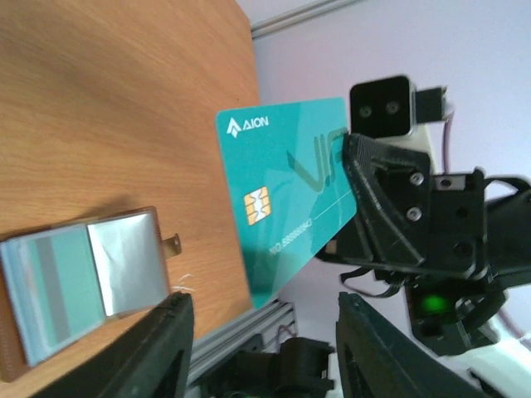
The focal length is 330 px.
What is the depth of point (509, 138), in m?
0.652
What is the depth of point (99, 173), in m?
0.331
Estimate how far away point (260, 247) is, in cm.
8.7
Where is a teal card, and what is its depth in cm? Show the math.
Pixel: (292, 196)
Edges: (279, 105), (303, 264)
Span in the image = √((303 - 279)² + (264 - 105)²) = 161 px
True span ≈ 5.1 cm
Distance = focal length · true span / span in the image = 330 · 5.1 / 161 = 10.5 cm
